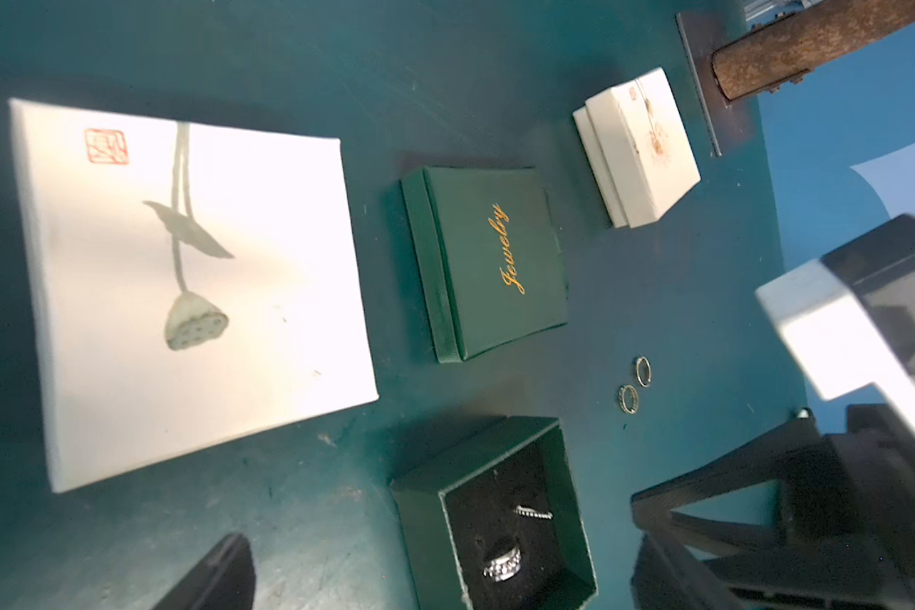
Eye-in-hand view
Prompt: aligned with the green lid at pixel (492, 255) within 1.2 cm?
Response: no

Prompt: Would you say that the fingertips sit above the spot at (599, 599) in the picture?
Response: yes

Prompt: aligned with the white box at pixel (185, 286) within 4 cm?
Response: no

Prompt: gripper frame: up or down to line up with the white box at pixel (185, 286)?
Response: up

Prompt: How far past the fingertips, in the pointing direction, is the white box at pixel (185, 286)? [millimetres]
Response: 50 mm

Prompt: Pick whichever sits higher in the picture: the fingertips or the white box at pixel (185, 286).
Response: the white box at pixel (185, 286)

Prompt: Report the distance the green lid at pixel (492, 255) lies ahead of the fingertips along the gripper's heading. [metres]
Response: 0.141 m

